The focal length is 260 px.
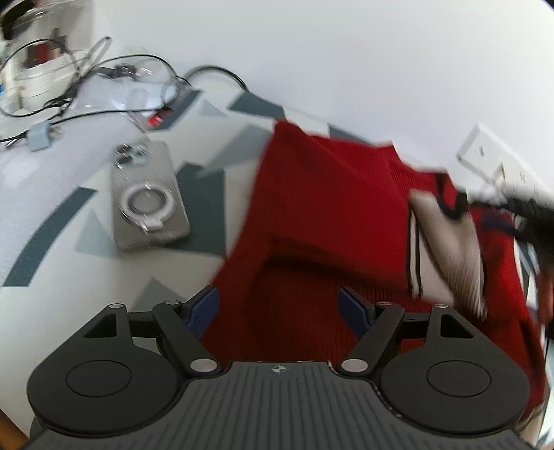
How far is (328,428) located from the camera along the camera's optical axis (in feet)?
0.130

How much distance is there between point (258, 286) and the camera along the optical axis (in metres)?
0.202

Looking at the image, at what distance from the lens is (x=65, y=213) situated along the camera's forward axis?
7.64 inches

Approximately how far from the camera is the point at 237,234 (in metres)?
0.249

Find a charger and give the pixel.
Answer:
(39, 136)

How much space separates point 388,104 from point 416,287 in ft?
1.174

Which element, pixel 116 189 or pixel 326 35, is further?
pixel 326 35

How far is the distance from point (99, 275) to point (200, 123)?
10.85 inches

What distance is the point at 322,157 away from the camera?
0.309m

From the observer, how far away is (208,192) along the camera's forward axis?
0.911 feet

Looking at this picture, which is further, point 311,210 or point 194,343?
point 311,210

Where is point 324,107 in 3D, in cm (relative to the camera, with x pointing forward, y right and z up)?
(45.1, 9.1, 23.7)

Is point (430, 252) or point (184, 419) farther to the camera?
point (430, 252)

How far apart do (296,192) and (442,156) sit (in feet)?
1.356

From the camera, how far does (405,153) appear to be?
0.482 metres

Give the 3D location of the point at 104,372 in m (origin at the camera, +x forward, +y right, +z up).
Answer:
(0.048, -0.045, -0.037)

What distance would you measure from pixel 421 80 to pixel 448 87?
0.192 feet

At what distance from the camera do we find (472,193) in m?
0.503

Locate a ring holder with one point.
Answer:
[147, 200]

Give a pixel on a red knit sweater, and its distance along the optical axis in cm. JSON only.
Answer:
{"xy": [332, 215], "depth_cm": 26.3}
